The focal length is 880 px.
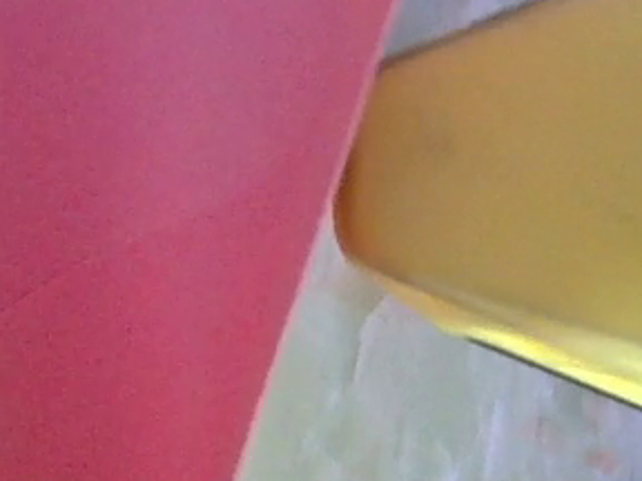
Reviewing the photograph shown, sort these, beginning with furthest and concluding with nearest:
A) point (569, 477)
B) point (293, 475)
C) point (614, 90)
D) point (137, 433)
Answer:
point (569, 477)
point (293, 475)
point (137, 433)
point (614, 90)

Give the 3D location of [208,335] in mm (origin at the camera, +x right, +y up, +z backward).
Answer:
(-11, -9, -85)

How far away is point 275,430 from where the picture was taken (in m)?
0.129

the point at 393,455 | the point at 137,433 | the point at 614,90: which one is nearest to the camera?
the point at 614,90

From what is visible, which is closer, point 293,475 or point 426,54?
point 426,54

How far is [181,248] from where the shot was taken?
0.083 metres

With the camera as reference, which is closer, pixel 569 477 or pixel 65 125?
pixel 65 125

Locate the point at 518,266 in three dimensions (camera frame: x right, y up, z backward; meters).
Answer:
(0.013, -0.002, -0.064)

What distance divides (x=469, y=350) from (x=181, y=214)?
132 mm

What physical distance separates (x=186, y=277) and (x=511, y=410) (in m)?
0.167

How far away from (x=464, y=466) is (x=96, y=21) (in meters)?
0.153

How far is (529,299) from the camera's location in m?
0.064

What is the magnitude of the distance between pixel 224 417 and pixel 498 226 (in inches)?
1.43

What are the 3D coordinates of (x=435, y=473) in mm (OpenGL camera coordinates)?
(23, -48, -185)

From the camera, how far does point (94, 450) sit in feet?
0.262

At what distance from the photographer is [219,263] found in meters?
0.084

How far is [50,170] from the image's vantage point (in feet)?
0.249

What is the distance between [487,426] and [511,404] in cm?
2.0

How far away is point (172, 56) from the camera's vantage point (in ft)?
0.263

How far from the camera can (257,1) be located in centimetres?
8.2

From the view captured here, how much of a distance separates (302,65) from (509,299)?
1.22 inches

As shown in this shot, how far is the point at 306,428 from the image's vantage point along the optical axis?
13.7 centimetres

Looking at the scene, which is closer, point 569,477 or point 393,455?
point 393,455
